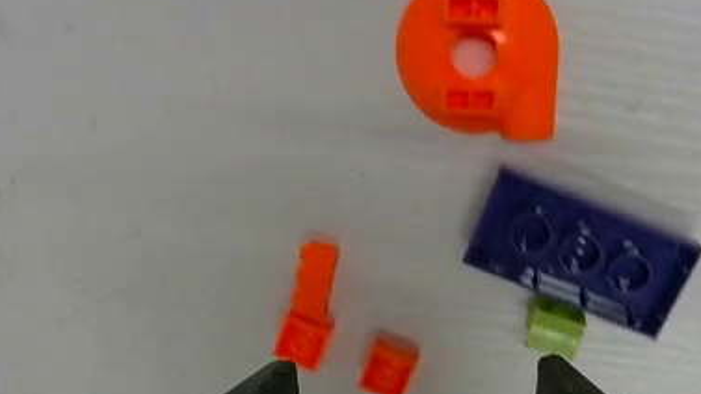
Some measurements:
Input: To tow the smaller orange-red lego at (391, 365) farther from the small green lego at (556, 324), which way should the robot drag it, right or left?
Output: left
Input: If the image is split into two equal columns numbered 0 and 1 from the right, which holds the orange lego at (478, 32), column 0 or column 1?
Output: column 0
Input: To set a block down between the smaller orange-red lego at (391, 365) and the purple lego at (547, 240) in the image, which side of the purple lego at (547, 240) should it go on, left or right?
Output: left
